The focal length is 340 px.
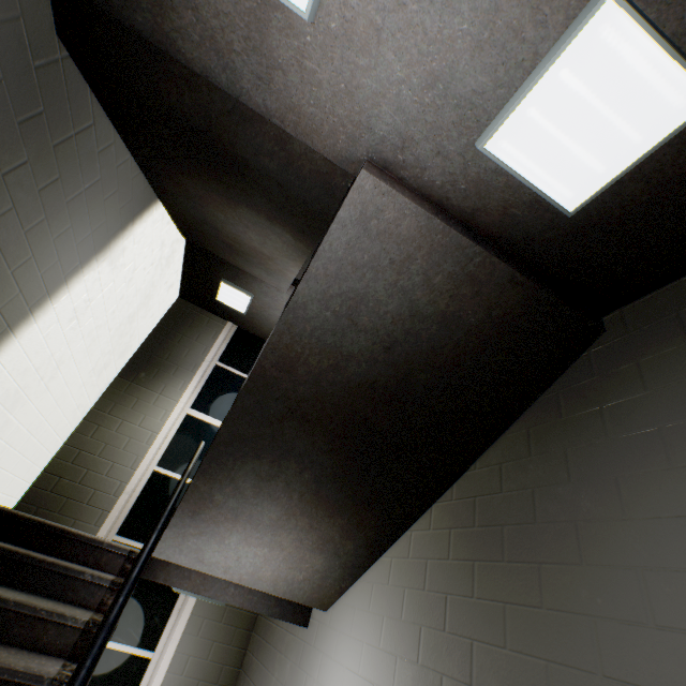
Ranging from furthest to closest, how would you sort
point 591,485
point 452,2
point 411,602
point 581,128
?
point 411,602, point 591,485, point 581,128, point 452,2

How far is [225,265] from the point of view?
4.84 m

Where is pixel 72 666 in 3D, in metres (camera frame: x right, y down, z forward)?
(-1.40, 1.67, 1.77)

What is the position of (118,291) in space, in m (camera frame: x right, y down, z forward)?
(-2.30, -0.53, 3.51)

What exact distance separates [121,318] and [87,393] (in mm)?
1027

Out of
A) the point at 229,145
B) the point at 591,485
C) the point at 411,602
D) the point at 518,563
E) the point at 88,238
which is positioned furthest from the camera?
the point at 88,238

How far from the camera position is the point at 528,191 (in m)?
1.46

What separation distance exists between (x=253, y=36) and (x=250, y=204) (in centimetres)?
120

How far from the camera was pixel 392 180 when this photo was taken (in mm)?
1538

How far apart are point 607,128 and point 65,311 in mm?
3596

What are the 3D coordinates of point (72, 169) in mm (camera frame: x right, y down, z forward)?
(-1658, -1061, 2102)

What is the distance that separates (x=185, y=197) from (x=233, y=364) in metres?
3.31

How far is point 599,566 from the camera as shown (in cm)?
134

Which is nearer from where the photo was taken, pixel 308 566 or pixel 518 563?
pixel 518 563

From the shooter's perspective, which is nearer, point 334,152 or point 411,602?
point 334,152

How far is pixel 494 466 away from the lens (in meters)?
2.03

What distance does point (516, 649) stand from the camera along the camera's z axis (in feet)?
4.81

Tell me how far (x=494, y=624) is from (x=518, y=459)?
2.56 feet

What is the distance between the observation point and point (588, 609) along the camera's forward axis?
4.28ft

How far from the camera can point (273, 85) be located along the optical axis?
4.58 feet

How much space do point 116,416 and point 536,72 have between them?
5.31 m

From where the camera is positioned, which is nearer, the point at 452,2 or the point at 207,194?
the point at 452,2

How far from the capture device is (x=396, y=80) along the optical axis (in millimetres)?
1282
